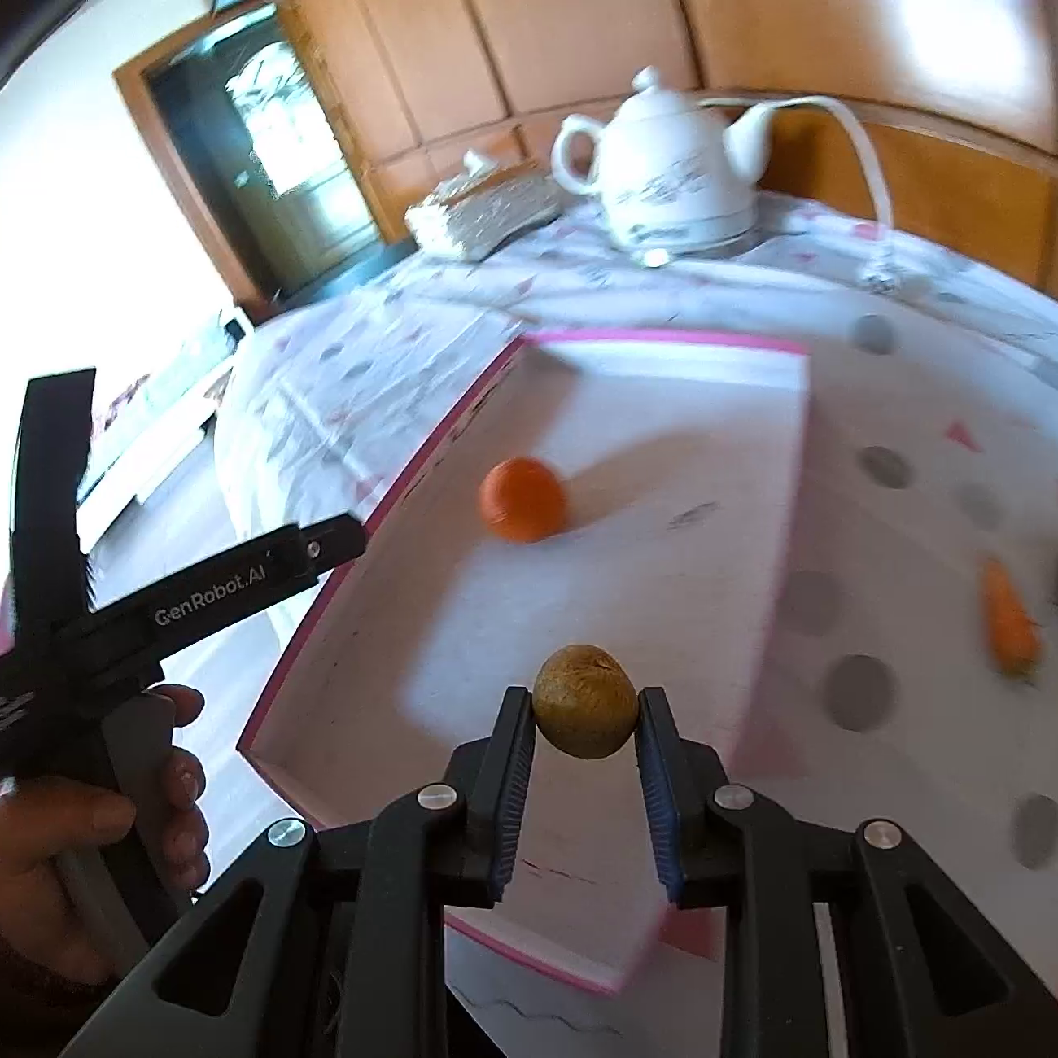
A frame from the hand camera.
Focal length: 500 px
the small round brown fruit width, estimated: 0.9 inches
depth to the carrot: 5.8 inches
